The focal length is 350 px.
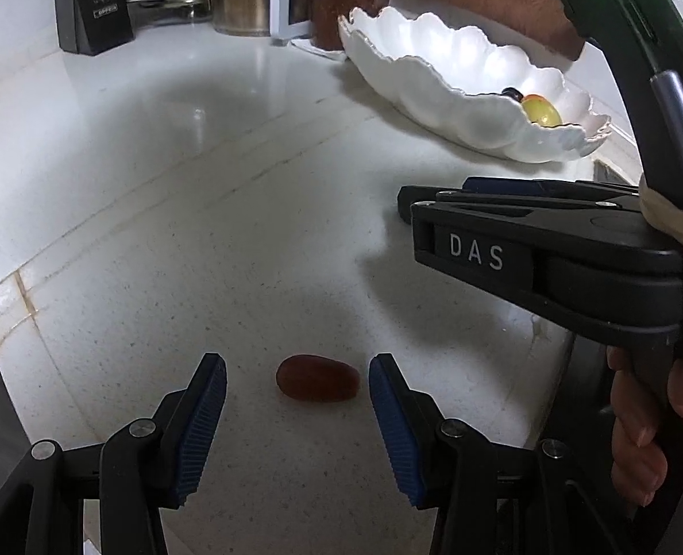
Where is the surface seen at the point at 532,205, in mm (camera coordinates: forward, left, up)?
(87, -54, 19)

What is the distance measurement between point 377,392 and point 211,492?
0.234ft

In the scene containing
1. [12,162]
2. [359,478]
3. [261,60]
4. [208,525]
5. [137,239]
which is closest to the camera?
[208,525]

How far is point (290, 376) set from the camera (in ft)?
0.417

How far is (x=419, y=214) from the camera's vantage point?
0.099 meters

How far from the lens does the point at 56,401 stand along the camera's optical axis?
10.9cm

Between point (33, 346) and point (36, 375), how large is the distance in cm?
1.6

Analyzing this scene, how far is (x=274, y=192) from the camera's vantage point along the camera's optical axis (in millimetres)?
203

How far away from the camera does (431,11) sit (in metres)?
0.389

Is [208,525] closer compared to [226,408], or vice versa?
[208,525]

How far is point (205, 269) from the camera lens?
164 mm

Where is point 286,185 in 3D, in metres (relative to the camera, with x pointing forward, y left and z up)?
(0.209, 0.033, 0.056)

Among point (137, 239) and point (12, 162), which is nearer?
point (137, 239)

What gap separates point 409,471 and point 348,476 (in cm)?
5.6

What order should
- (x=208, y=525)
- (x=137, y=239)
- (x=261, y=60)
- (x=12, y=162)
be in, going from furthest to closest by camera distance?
(x=261, y=60), (x=12, y=162), (x=137, y=239), (x=208, y=525)

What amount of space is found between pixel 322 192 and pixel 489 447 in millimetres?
172

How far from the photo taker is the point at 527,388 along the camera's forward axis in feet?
0.494

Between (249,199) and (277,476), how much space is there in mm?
149

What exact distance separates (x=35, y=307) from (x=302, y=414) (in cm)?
14.7

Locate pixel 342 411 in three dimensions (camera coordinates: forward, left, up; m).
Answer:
(0.134, -0.001, -0.053)

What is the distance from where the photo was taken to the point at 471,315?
171mm

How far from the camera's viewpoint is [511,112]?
19.3 centimetres

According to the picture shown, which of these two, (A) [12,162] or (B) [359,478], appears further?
(A) [12,162]
